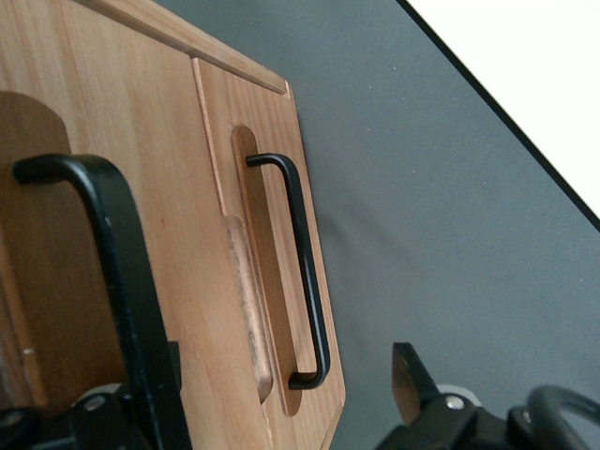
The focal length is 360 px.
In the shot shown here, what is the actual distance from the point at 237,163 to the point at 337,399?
0.864 ft

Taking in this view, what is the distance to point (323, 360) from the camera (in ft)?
0.825

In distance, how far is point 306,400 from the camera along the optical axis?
0.291 m

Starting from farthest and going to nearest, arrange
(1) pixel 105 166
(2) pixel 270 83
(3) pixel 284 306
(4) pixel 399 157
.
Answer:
(4) pixel 399 157, (2) pixel 270 83, (3) pixel 284 306, (1) pixel 105 166

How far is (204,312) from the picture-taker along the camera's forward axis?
7.30 inches

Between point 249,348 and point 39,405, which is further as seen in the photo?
point 249,348

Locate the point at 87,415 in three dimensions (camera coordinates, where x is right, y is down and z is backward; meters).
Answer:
(-0.057, 0.050, -0.094)

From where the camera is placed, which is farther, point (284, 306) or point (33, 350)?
point (284, 306)

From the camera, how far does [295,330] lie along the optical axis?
27.9 cm

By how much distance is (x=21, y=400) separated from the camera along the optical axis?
10.1 centimetres

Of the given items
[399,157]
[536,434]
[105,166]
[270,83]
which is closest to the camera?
[536,434]

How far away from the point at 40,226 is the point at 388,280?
30.6cm

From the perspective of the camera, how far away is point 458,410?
92mm

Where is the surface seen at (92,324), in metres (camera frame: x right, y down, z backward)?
(-0.071, 0.033, -0.120)

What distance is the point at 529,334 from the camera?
0.327m

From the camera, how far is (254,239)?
243 mm

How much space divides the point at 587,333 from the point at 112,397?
0.368 meters

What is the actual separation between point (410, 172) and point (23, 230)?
0.298 metres

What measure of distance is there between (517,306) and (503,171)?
0.404ft

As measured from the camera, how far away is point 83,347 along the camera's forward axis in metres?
0.116

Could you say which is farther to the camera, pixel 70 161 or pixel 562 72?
pixel 562 72

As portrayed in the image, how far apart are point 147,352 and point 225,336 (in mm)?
101

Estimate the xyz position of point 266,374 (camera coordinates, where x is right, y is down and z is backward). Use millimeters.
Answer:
(-25, 99, -239)
